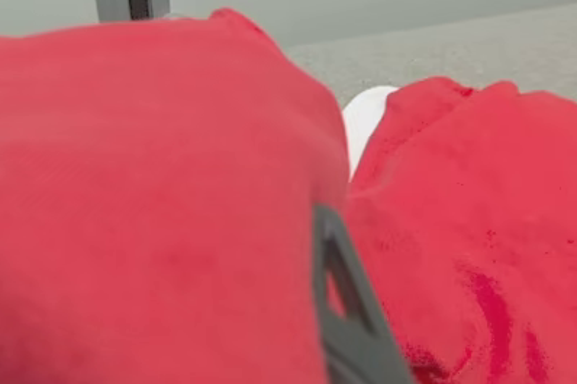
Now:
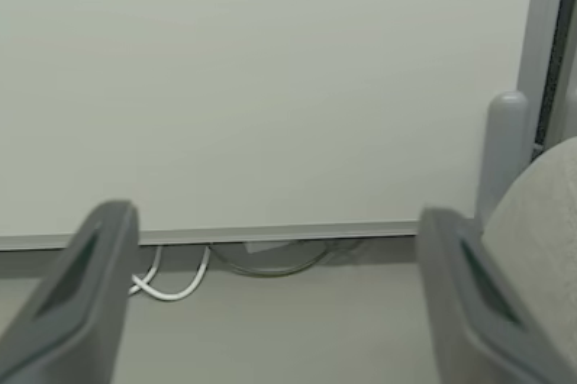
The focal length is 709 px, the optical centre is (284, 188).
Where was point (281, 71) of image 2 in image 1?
out of view
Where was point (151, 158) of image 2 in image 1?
out of view
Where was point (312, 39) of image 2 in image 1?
out of view
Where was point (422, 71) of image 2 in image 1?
out of view
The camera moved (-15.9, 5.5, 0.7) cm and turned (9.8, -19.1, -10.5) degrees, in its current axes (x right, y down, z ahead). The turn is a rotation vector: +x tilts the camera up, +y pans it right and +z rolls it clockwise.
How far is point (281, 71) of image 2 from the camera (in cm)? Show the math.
In image 1: out of view, so can't triangulate
Estimated depth ≈ 71.8 cm
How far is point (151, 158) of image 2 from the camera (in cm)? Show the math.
In image 1: out of view, so can't triangulate
Estimated depth ≈ 77.3 cm
